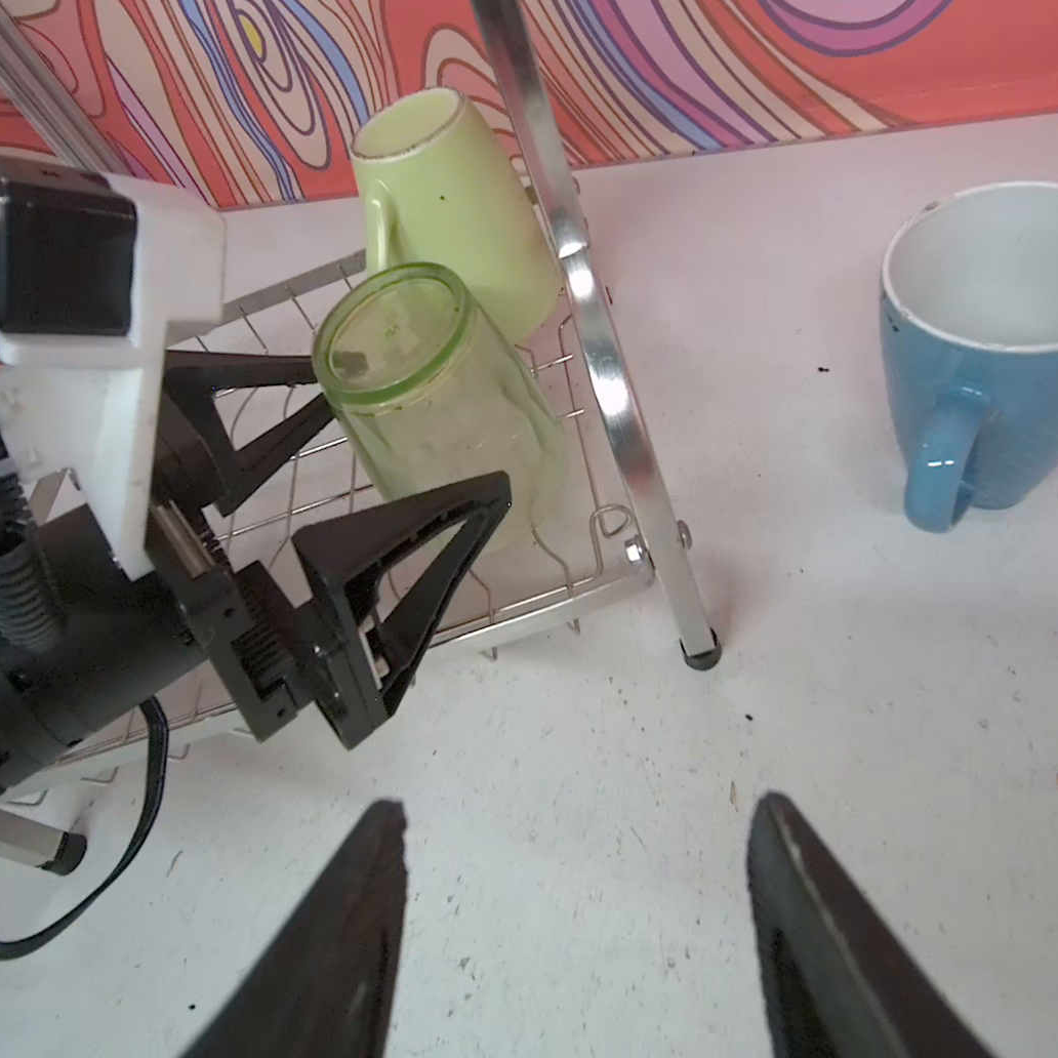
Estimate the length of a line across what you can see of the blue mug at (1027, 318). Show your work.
True size ≈ 10.2 cm
Edge pixels: (1010, 183), (1047, 472)
Size in pixels = √((1047 − 1010)² + (472 − 183)²) = 291 px
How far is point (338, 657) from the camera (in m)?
0.184
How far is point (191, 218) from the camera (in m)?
0.167
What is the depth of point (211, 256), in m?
0.172
